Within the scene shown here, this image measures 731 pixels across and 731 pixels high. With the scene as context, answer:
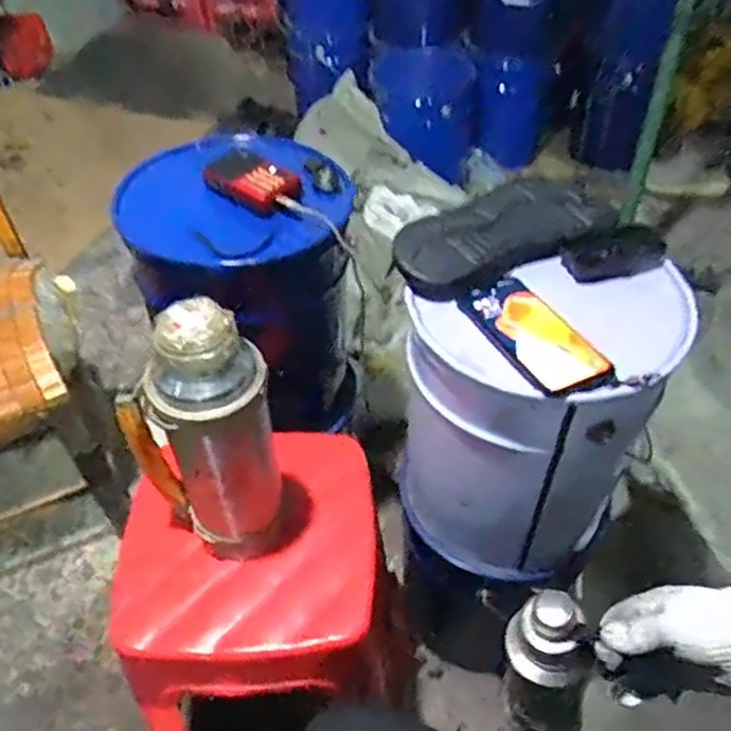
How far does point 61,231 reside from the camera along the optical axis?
2297mm

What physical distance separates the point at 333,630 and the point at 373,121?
1793mm

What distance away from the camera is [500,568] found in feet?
2.874

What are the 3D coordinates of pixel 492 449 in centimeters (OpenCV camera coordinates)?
(13.1, 8.7, 71.9)

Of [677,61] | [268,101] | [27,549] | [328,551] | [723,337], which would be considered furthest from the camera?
[268,101]

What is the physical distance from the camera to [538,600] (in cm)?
62.9

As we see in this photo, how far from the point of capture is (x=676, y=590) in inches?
22.42

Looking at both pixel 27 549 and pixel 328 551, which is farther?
pixel 27 549

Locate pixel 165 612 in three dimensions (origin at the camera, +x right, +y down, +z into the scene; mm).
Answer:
(-219, 271, 760)

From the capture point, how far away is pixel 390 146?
194.0cm

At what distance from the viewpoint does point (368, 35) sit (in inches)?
78.00

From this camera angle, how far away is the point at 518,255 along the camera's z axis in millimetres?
780

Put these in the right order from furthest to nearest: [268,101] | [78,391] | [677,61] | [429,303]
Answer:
[268,101]
[677,61]
[78,391]
[429,303]

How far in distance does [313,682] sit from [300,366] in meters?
0.515

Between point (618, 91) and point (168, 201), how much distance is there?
175.3 centimetres

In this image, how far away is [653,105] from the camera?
2.205 metres

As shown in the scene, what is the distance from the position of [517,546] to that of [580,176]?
5.612 feet

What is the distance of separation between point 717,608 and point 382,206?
1.264 metres

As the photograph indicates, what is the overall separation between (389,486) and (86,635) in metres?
0.594

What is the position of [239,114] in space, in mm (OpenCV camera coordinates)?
(-487, -973, 2696)

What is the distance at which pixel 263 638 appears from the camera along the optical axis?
713 mm

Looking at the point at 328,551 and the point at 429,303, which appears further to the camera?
the point at 328,551

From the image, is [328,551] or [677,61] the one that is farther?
[677,61]
